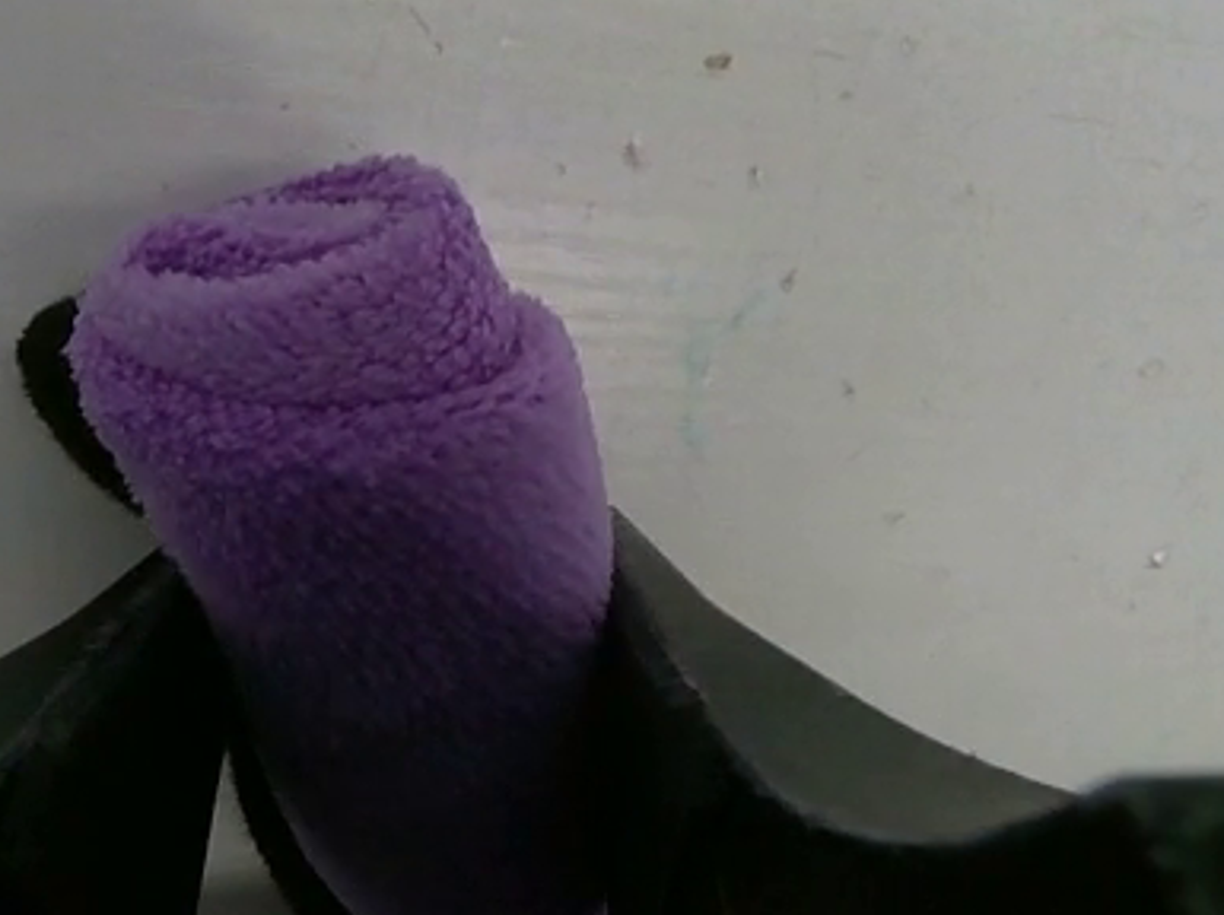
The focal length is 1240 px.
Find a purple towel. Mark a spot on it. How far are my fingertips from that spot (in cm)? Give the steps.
Where the fingertips would meet: pixel (406, 529), depth ≈ 14.8 cm
Purple towel: pixel (344, 424), depth ≈ 10.3 cm
Forward = object depth - fingertip depth = 10.3 - 14.8 = -4.5 cm
Right of the fingertips ≈ -0.3 cm
Down from the fingertips ≈ -1.6 cm
Straight-line distance = √(forward² + right² + down²) = √((-4.5)² + (-0.3)² + (-1.6)²) = 4.8 cm
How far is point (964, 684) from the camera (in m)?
0.199
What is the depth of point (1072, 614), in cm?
20.3
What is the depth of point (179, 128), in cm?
13.5
